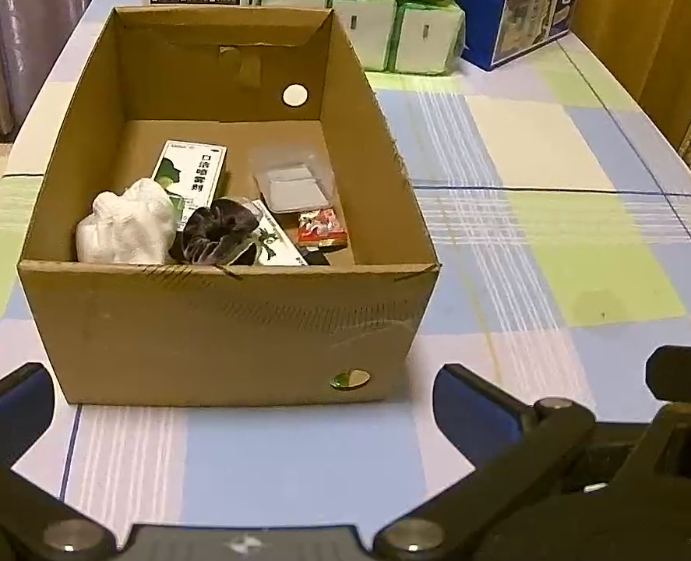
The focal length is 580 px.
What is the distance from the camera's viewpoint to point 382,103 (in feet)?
2.14

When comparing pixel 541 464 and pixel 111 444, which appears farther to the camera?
pixel 111 444

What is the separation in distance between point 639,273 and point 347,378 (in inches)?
13.33

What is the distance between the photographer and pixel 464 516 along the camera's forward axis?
6.9 centimetres

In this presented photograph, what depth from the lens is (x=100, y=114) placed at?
1.458 feet

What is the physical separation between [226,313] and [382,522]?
0.16 meters

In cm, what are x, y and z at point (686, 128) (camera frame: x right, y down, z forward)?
(82.8, -33.0, 117.9)

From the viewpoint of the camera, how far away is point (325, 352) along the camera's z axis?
33.2 cm

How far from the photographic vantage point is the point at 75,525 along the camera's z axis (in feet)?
0.20

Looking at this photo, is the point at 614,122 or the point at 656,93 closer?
the point at 614,122

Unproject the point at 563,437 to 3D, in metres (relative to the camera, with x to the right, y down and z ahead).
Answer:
(0.036, 0.026, 0.089)

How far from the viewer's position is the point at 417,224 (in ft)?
1.06

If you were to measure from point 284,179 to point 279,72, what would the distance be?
0.400 ft

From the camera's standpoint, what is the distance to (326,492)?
0.34m

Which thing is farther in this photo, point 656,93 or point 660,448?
point 656,93

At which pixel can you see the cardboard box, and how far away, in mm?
[230, 333], 306 mm

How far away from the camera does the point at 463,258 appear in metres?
0.50

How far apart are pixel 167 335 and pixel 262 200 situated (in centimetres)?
23.3
